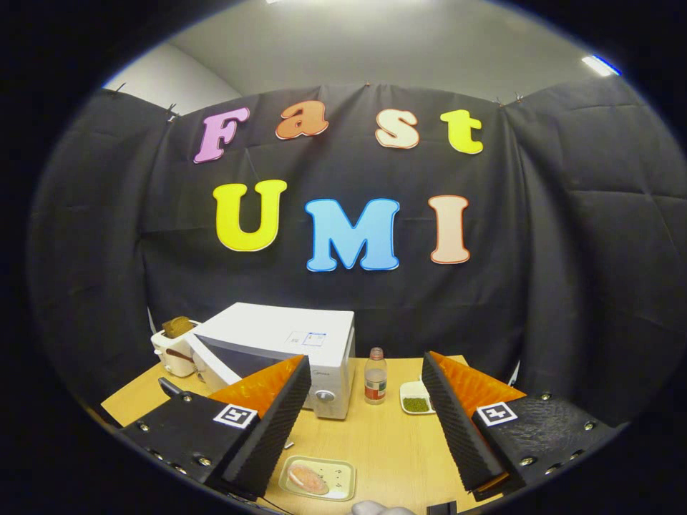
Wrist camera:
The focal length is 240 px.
What distance is the small bottle at pixel (x=375, y=376) from the camera at? Measure in centimetres.

51.3

What distance is the white microwave at pixel (x=293, y=340) from the camera at? Measure in centimetres.

51.1

What distance is point (x=242, y=393) from the camera at? Measure in centimetres.

8.8

What distance is point (x=320, y=270) from the camera at? Measure in centimetres.

87.3

What distance is point (x=413, y=179) from the camera at? Measure in centimetres.

82.5

What distance is point (x=496, y=241) from the camera at? Measure in centimetres.

80.4

What's the camera depth reading for point (x=201, y=144)? Measure in centimetres.

83.7

What depth would a depth sensor at the camera report for point (x=408, y=101)? Measure in centimetres.

78.8

